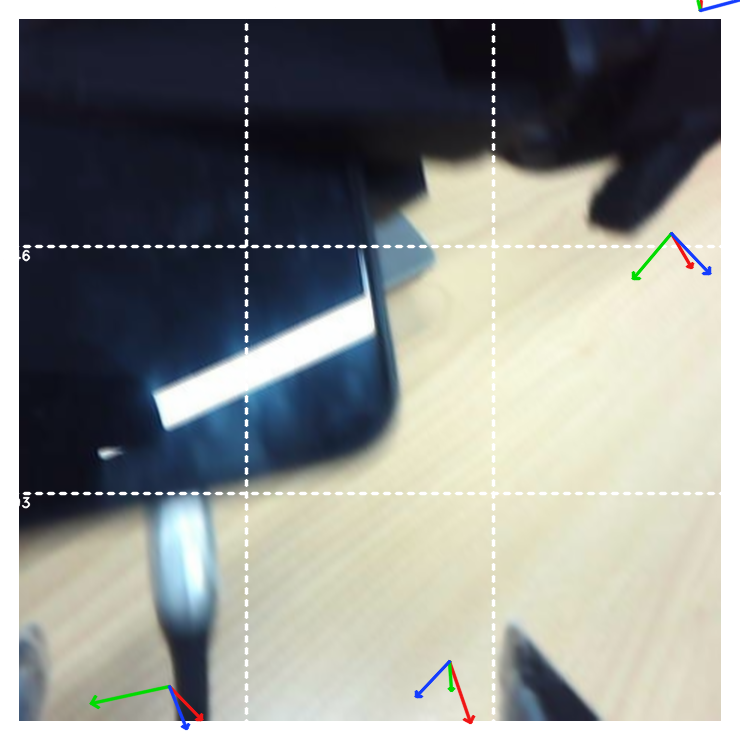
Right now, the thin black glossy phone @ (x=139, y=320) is 5 centimeters from the gripper tips.
